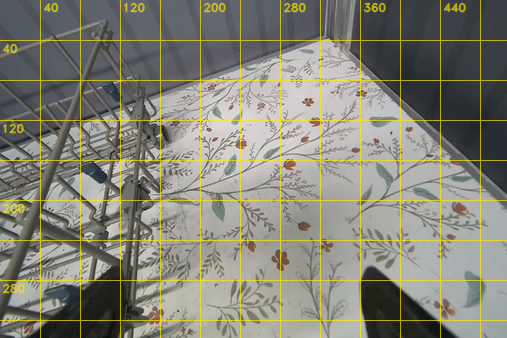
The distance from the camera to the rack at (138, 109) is 281 mm.
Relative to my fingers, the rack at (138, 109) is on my left.
